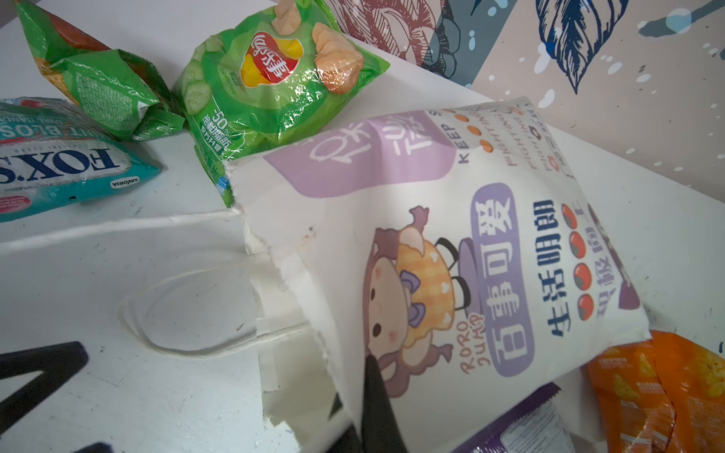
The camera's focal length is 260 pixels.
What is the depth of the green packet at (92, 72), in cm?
23.6
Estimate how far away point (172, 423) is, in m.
0.211
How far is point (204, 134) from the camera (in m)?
0.253
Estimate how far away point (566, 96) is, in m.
0.383
